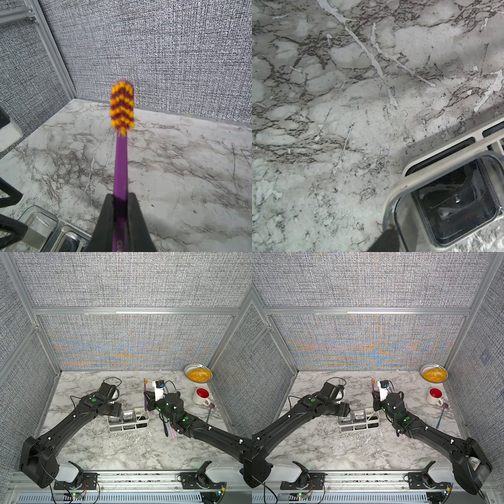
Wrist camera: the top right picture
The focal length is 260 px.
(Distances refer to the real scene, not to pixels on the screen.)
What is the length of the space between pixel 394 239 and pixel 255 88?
0.212 meters

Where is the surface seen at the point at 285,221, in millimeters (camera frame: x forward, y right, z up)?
(273, -71, -74)

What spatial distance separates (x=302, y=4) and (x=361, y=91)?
0.089 metres

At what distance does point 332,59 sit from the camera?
0.259 m

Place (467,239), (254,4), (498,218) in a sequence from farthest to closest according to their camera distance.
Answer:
(254,4)
(467,239)
(498,218)

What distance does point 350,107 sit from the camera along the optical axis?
25.8 centimetres

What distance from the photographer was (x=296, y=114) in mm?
267

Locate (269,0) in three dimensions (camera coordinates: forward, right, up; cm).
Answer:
(26.6, -8.8, 10.4)

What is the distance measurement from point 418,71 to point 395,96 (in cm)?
3.1

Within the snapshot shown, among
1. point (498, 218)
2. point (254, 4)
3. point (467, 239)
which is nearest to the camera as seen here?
point (498, 218)

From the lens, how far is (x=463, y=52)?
235 mm

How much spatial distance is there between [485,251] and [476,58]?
178 millimetres

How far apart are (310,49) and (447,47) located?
0.401ft

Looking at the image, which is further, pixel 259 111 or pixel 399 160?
pixel 259 111

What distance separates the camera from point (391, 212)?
149mm

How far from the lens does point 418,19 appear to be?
0.793ft

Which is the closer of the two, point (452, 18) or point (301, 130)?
point (452, 18)

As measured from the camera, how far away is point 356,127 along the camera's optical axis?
0.258 meters

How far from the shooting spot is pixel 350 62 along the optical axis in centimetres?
25.6

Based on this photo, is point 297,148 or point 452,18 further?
point 297,148

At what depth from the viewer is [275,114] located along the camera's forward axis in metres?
0.270

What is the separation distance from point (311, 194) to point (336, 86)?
0.299ft

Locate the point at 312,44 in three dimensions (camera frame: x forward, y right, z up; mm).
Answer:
(261, -54, 69)
